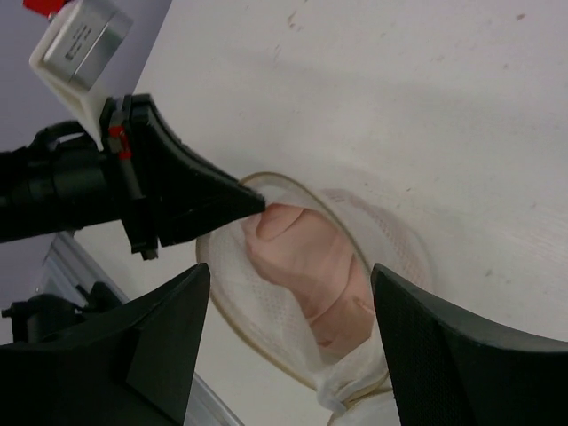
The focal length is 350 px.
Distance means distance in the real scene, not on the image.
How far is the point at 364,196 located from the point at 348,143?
6.4 centimetres

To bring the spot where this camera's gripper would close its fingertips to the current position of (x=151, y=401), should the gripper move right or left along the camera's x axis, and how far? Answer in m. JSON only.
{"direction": "left", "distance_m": 0.033}

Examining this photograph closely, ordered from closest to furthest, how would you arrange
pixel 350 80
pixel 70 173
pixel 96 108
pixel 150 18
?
pixel 96 108, pixel 70 173, pixel 350 80, pixel 150 18

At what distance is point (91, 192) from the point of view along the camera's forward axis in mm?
216

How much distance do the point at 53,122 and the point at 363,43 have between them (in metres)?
0.536

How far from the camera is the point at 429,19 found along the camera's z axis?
1.171 ft

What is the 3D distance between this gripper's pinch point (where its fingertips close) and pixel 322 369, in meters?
0.136

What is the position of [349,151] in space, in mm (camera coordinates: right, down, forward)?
(63, -73, 379)

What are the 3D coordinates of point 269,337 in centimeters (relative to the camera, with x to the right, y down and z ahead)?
(-1.8, 9.6, 28.1)

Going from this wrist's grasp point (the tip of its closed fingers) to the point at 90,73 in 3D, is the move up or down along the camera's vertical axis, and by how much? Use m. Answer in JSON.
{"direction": "up", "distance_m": 0.091}

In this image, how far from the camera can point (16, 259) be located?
65.4 cm

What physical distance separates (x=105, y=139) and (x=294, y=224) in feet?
0.542

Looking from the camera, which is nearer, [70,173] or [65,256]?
[70,173]

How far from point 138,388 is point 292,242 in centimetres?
23.9

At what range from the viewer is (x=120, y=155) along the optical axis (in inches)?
7.89

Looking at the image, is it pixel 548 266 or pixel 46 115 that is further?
pixel 46 115

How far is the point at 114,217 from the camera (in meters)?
0.231

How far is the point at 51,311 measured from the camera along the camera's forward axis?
0.422 m

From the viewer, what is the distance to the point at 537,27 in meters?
0.302

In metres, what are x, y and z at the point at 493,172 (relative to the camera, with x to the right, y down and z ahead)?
(0.176, -0.040, 0.301)

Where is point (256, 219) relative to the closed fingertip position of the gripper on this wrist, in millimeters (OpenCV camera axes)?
(-30, -17, 163)

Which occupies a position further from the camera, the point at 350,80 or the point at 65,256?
the point at 65,256

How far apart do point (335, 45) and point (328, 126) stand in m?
0.103

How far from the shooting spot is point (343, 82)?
39.8 cm

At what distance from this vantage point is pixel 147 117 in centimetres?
20.7

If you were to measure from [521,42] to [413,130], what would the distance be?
0.115m

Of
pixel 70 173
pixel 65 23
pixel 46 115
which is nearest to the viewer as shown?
pixel 65 23
